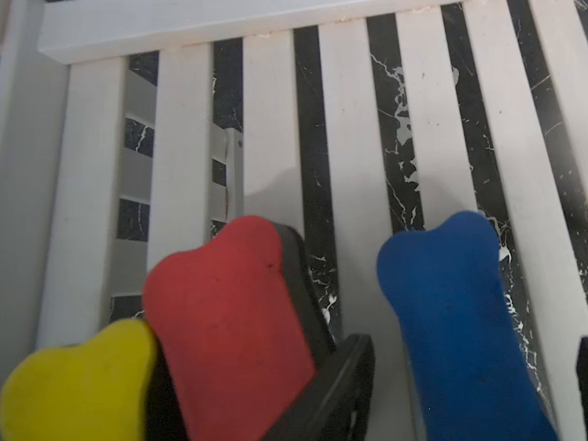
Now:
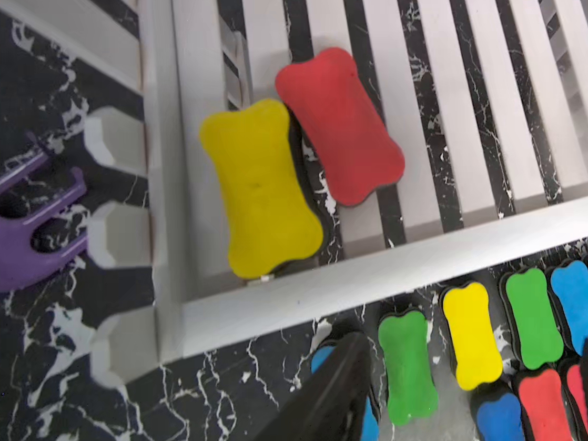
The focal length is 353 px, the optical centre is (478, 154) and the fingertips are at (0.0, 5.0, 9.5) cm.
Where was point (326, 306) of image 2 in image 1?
out of view
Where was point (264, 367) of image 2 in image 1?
out of view
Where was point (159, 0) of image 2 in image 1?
[30, 145]
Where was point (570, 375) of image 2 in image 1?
out of view
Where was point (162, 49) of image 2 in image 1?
[22, 216]
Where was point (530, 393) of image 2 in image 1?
out of view
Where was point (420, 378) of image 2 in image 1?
out of view
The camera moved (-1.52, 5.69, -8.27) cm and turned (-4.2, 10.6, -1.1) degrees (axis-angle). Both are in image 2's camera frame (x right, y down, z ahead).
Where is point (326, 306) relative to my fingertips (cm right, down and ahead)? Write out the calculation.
Same point in image 1: out of view, so can't triangulate
Estimated depth ~ 15.5 cm
Right of the camera ~ -6.6 cm
Down from the camera ~ 6.2 cm
Offset = (right, down, depth) - fingertips = (-6.6, 6.2, 15.5) - (0.0, 5.0, 9.5) = (-6.6, 1.2, 6.0) cm
Between the fingers? no
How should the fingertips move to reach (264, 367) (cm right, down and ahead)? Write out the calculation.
Same point in image 1: out of view, so can't triangulate
Estimated depth ~ 26.3 cm
Right of the camera ~ -15.9 cm
Down from the camera ~ 14.9 cm
Offset = (right, down, depth) - fingertips = (-15.9, 14.9, 26.3) - (0.0, 5.0, 9.5) = (-15.9, 9.9, 16.8) cm
Between the fingers? no
